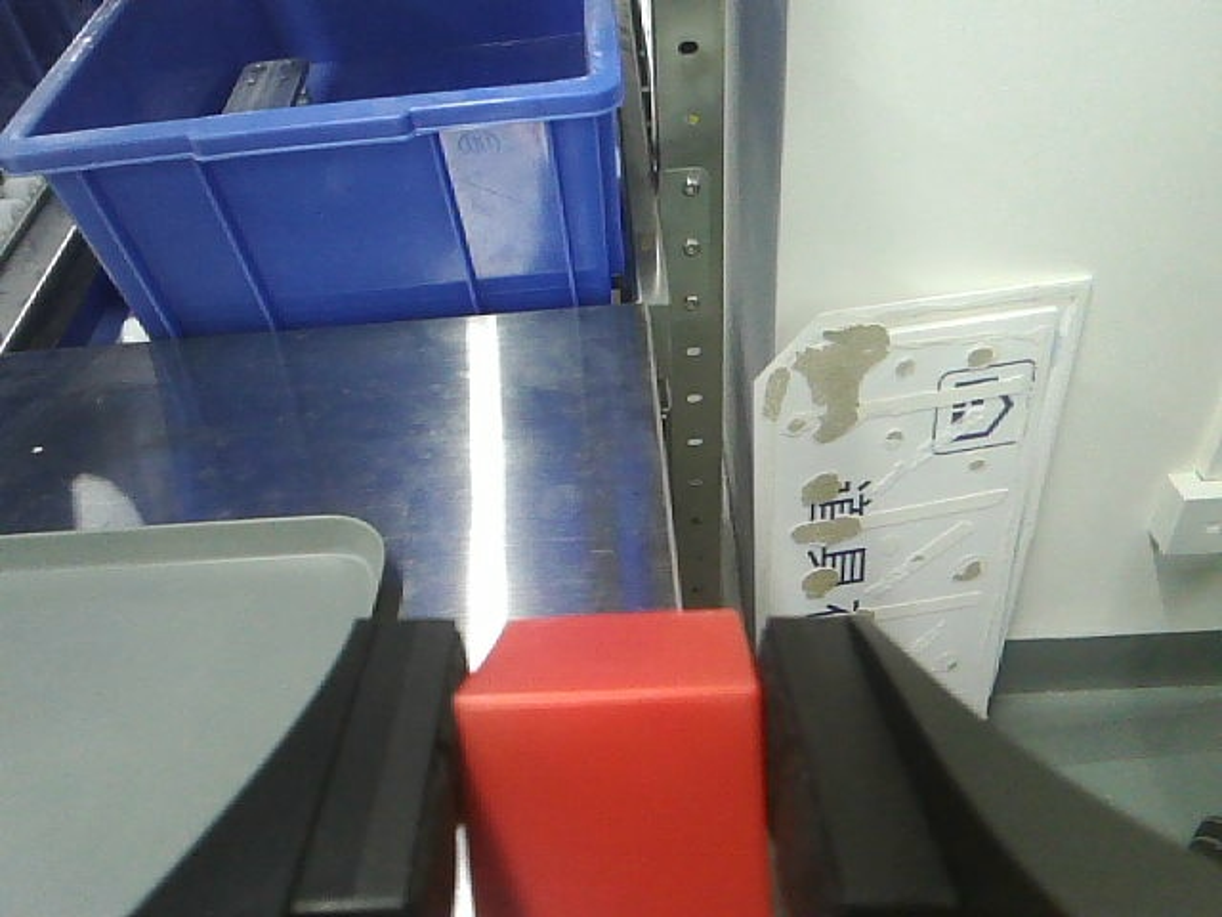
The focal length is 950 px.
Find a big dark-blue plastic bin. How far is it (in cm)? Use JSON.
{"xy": [346, 172], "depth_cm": 53.0}
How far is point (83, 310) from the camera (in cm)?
69.8
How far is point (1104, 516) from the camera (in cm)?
102.7
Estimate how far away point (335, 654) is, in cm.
38.0
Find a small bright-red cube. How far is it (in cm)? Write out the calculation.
Pixel: (608, 734)
Edges: (464, 776), (767, 761)
Size in the image = √((767 − 464)² + (776 − 761)²) = 303 px
Physical size ≈ 3.1 cm
Depth = focal length × physical size ÷ size in the image = 950 × 3.1 ÷ 303 = 9.7 cm
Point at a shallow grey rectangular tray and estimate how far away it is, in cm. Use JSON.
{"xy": [155, 652], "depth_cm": 38.9}
